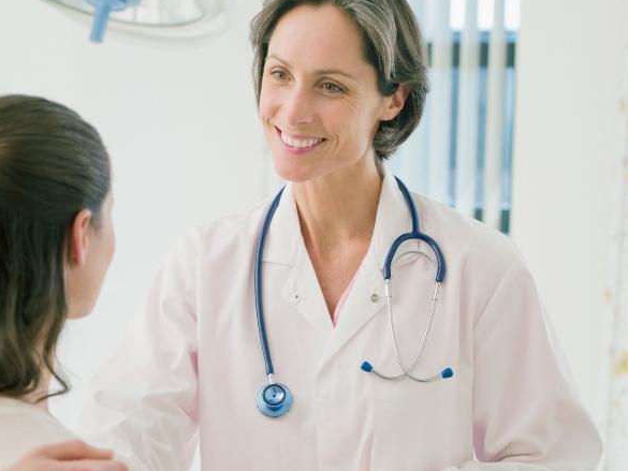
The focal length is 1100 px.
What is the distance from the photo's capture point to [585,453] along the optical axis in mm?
1436

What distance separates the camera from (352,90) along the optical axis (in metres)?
1.45

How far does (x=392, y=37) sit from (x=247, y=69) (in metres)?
2.36

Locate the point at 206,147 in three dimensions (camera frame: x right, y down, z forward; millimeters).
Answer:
(-378, -309, 3841)

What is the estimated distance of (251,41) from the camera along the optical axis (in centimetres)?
156

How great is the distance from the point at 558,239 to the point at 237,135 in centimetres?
115

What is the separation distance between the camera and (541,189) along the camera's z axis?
3452 millimetres

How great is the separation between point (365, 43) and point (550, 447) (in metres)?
0.58

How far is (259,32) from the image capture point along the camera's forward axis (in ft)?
5.01

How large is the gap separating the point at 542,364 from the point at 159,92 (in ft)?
8.74

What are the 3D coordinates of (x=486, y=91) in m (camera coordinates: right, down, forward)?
(0.58, -0.48, 3.73)

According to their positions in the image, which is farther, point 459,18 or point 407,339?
point 459,18

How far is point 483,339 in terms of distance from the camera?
1.42 meters

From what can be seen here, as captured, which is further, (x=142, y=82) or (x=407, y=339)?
(x=142, y=82)

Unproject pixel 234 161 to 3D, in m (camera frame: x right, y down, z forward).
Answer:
(-0.28, -0.26, 3.82)

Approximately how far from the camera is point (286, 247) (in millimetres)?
1512

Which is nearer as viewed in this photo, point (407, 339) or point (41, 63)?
point (407, 339)

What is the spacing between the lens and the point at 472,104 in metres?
3.73

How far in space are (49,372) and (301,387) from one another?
0.49m

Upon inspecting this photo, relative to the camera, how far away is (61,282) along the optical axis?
3.25ft

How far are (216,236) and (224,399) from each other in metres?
0.24
